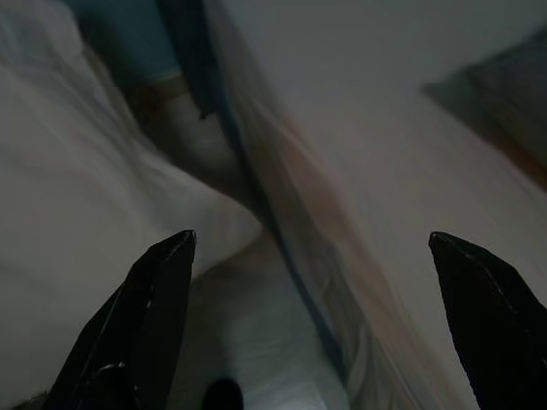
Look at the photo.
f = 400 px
In this picture, how far from the camera is the surface at x=329, y=102? Tell me briefly.
Answer: From the lens, the surface at x=329, y=102 is about 37.8 cm away.
In this picture, how far from the camera is the surface at x=534, y=120? Tell me briefly.
Answer: From the lens, the surface at x=534, y=120 is about 31.1 cm away.
In this picture, how far from the camera is the surface at x=502, y=215? Tell me briefly.
Answer: From the lens, the surface at x=502, y=215 is about 31.8 cm away.
In this picture, how far from the camera is the surface at x=501, y=149? Tell me briefly.
Answer: From the lens, the surface at x=501, y=149 is about 34.5 cm away.
In this picture, how far from the camera is the surface at x=60, y=290? Tell me briefly.
Answer: From the lens, the surface at x=60, y=290 is about 20.7 cm away.
In this picture, how far from the camera is the surface at x=366, y=257? Tell me briefly.
Answer: From the lens, the surface at x=366, y=257 is about 32.4 cm away.
